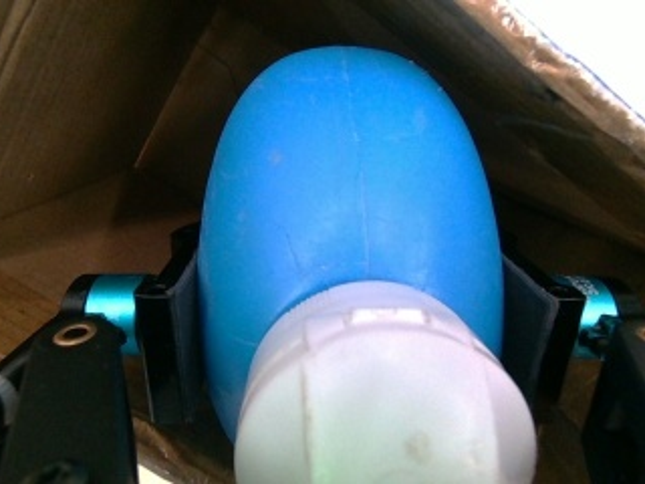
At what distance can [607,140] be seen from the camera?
0.238 ft

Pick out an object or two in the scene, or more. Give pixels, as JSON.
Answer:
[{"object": "blue rounded bottle", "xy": [347, 182]}, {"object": "white cap", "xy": [381, 402]}]

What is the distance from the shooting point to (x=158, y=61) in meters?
0.165

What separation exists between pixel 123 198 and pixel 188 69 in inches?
2.97

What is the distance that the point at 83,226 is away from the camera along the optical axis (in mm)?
136

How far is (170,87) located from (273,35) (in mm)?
55

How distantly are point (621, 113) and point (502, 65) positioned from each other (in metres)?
0.019

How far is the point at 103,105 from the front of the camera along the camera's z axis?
13.6 cm

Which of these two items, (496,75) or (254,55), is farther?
(254,55)

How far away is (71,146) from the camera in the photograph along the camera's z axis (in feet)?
0.418

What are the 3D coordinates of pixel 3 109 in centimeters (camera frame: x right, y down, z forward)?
(-6.4, -2.6, 8.3)

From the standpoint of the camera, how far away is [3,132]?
88 millimetres

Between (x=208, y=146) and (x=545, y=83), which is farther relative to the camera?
(x=208, y=146)

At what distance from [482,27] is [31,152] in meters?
0.104

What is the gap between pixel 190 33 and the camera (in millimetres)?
185

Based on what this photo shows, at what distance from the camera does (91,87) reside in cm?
12.0

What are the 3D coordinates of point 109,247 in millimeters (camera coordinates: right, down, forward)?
(-67, 2, 135)

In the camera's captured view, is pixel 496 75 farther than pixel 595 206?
No
